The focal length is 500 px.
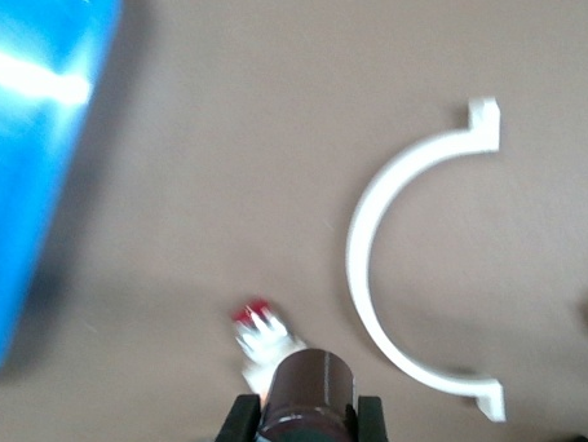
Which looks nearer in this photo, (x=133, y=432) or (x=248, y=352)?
(x=248, y=352)

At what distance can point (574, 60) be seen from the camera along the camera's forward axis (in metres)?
0.31

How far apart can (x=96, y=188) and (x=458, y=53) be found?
0.23 metres

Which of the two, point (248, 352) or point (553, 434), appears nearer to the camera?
point (248, 352)

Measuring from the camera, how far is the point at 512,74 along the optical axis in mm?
310

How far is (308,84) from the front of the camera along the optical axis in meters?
0.31

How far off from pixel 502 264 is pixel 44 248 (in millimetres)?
285

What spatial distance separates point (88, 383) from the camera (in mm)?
316

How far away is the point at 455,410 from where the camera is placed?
32.1 centimetres

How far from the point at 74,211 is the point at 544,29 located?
31.0 cm

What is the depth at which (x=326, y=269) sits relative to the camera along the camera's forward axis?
0.32 meters

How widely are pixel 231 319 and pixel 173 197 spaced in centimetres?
8.3

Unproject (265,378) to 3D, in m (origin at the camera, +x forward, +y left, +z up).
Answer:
(0.289, 0.016, -0.092)

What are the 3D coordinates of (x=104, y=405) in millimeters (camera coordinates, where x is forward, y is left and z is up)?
(317, 119, -116)

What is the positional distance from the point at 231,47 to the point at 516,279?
23.1cm

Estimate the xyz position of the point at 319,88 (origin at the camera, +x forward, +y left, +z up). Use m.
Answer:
(0.309, -0.016, 0.080)

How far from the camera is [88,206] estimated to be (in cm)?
31.1

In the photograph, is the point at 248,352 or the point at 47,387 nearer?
the point at 248,352

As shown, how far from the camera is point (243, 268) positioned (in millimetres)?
314

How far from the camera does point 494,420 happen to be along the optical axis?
0.976 feet

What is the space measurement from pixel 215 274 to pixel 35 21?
0.18m
